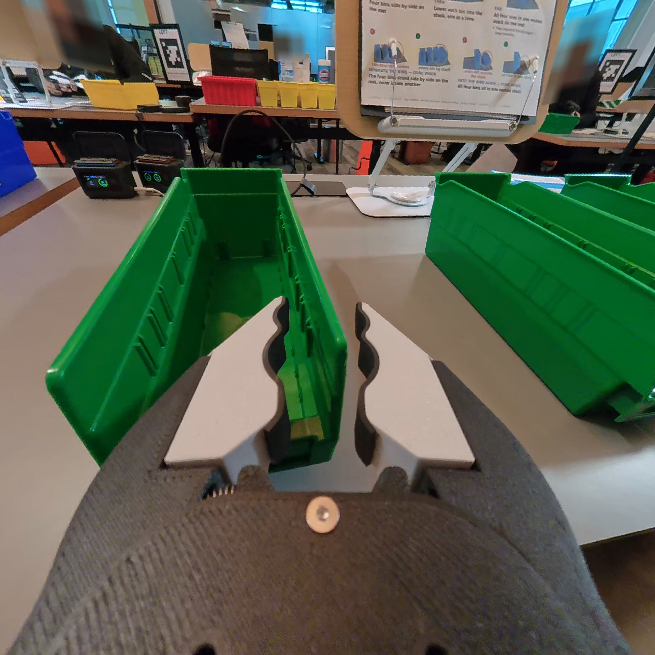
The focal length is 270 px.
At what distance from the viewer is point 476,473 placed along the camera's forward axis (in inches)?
2.41

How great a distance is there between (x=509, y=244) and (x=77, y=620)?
311 millimetres

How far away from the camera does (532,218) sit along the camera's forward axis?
0.316 metres

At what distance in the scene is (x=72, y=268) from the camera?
0.320 metres

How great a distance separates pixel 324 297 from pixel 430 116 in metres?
0.429

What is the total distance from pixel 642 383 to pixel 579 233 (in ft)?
0.596

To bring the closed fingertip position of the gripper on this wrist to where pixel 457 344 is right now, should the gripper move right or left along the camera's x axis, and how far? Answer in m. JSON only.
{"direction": "right", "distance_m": 0.124}

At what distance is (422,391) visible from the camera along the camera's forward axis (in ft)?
0.265

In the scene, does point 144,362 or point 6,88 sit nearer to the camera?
point 144,362

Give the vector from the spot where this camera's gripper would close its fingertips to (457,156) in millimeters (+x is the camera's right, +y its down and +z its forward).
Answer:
(239, -300, 352)

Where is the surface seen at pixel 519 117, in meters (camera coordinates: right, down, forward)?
(0.289, -0.316, 0.414)

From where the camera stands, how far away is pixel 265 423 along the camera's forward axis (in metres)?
0.071

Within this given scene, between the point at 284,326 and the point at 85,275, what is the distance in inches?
12.73

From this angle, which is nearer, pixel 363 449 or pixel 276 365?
pixel 363 449

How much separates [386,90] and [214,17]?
437.7cm

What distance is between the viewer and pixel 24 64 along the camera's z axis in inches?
48.76

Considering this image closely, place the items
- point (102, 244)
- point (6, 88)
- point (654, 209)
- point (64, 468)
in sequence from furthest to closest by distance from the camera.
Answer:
point (6, 88)
point (102, 244)
point (654, 209)
point (64, 468)

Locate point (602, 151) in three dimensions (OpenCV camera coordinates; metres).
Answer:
(2.073, -1.323, 2.071)

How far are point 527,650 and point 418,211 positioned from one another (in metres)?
0.568

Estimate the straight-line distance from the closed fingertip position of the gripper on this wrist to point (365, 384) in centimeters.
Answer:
7.2

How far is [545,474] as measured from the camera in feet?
0.580

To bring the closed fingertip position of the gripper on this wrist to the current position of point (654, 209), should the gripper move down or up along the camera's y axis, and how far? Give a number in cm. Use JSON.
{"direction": "up", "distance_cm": 10.8}

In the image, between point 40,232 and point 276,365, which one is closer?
point 276,365

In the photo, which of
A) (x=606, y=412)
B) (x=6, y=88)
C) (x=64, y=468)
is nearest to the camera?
(x=64, y=468)

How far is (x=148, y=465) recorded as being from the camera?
62 millimetres

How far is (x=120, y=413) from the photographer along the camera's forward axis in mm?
117

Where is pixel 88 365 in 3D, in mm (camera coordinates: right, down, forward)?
(-90, 14, 104)
